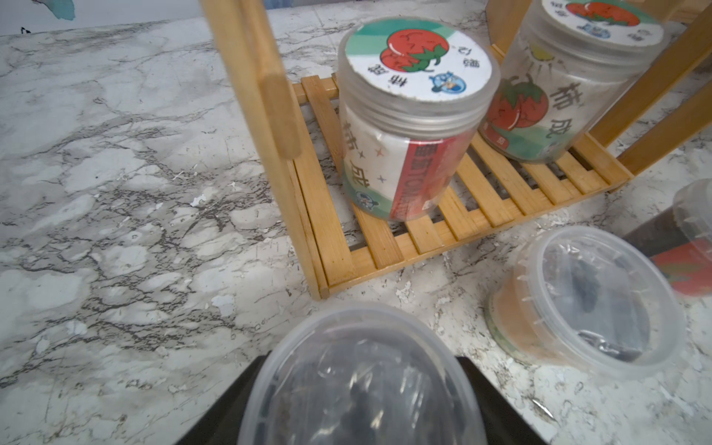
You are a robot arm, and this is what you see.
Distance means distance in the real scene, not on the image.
est. distance the point at (448, 293) to the point at (472, 414):
4.7 in
nearest to cam (the point at (98, 242)|the point at (154, 373)):
The point at (154, 373)
nearer of the point at (472, 414) and the point at (86, 185):
The point at (472, 414)
the point at (154, 373) → the point at (98, 242) length:
4.2 in
how much farther the point at (565, 155) is than the point at (233, 313):
2.3 in
